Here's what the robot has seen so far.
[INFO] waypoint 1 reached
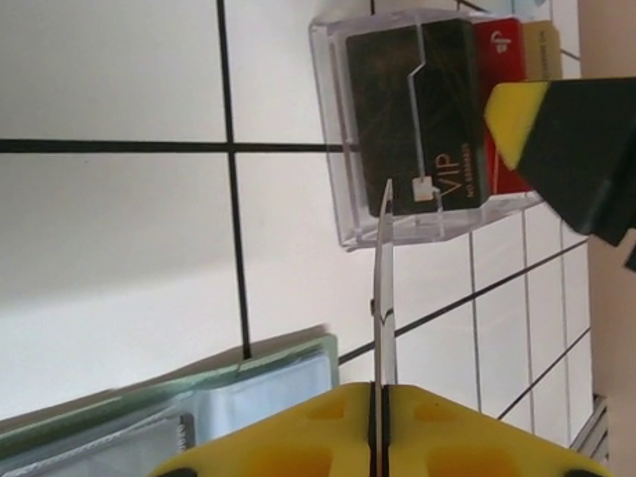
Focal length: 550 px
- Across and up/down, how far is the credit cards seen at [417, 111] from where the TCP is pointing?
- right by 1.8 centimetres, then up by 0.2 centimetres
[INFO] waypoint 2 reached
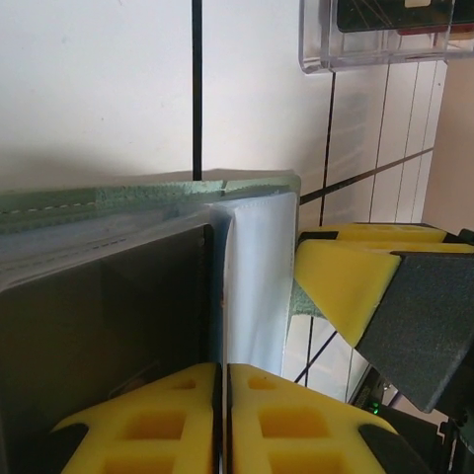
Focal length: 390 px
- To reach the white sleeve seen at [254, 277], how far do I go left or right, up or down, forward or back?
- right by 1.0 centimetres, then up by 0.8 centimetres, then forward by 3.4 centimetres
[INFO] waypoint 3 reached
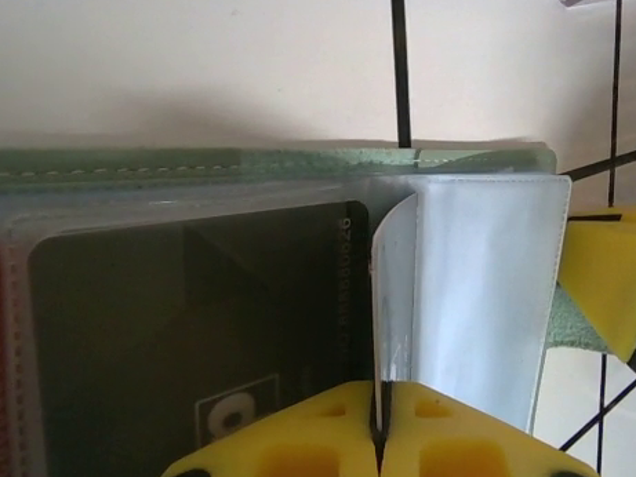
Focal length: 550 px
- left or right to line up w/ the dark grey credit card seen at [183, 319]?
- left
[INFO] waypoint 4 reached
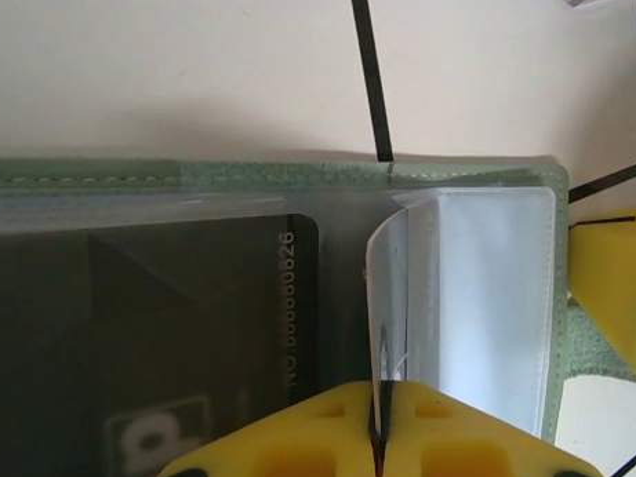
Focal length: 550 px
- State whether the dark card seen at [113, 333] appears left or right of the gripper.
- left
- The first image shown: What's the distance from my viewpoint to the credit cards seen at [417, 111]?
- 25.0 centimetres
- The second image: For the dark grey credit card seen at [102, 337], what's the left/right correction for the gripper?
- left by 2.4 centimetres
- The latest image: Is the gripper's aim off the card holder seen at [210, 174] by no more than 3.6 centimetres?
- nope
